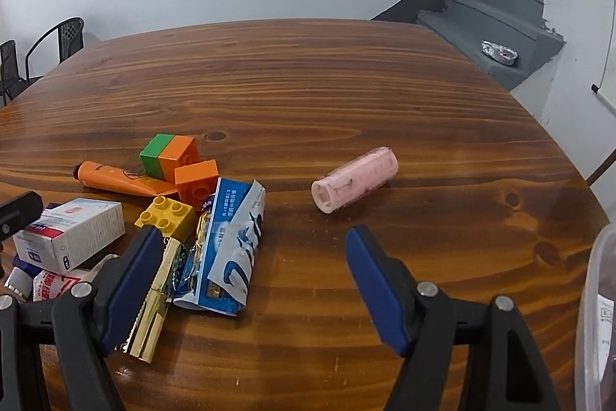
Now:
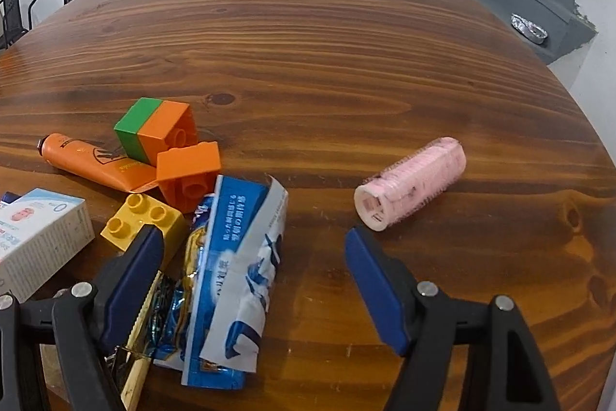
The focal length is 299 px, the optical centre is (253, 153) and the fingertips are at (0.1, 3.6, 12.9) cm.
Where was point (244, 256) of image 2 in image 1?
[236, 224]
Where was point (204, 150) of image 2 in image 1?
[207, 165]
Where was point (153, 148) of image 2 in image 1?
[170, 166]
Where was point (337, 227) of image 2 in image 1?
[301, 214]
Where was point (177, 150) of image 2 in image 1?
[187, 166]
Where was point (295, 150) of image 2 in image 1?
[271, 167]
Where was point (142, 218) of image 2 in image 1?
[165, 212]
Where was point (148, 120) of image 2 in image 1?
[165, 148]
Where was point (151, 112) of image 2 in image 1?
[167, 143]
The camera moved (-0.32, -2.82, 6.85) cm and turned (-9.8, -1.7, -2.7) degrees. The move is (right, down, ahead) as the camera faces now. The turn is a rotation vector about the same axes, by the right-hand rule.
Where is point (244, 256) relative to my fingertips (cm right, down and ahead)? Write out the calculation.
Same point in image 1: (236, 224)
Lens distortion: small
Without the rotation = (236, 224) rotated by (9.8, 1.7, 2.7) degrees = (243, 171)
Shift in y = 171 - 256 = -85 px
Pixels from centre = 171 - 153 = 18 px
Depth = (focal length * move down - pixels from centre * move ahead) / shift = (299 * (-2.82) - 18 * 6.85) / (-85) = (-843.18 - 123.3) / (-85) = -966.48 / (-85) = 11.4 cm
Right of the camera ≈ -0.4 cm
Down from the camera ≈ 4.1 cm
From the fingertips = (right, down, depth) - fingertips = (-0.4, 4.1, 11.4) - (0.1, 3.6, 12.9) = (-0.5, 0.5, -1.5) cm
Would closing now pinch that exact spot? yes
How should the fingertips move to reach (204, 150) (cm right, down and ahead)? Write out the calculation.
Same point in image 1: (207, 165)
Lens distortion: small
Without the rotation = (207, 165) rotated by (9.8, 1.7, 2.7) degrees = (216, 112)
Shift in y = 112 - 150 = -38 px
Pixels from centre = 112 - 153 = -41 px
Depth = (focal length * move down - pixels from centre * move ahead) / shift = (299 * (-2.82) - (-41) * 6.85) / (-38) = (-843.18 - (-280.85)) / (-38) = -562.33 / (-38) = 14.8 cm
Right of the camera = (x - centre x) * depth / focal length = (204 - 253) * 14.8 / 299 = -2.4 cm
Down from the camera = (y - centre y) * depth / focal length = (150 - 153) * 14.8 / 299 = -0.1 cm
From the fingertips = (right, down, depth) - fingertips = (-2.4, -0.1, 14.8) - (0.1, 3.6, 12.9) = (-2.5, -3.7, 1.9) cm
Would closing now pinch that exact spot? no
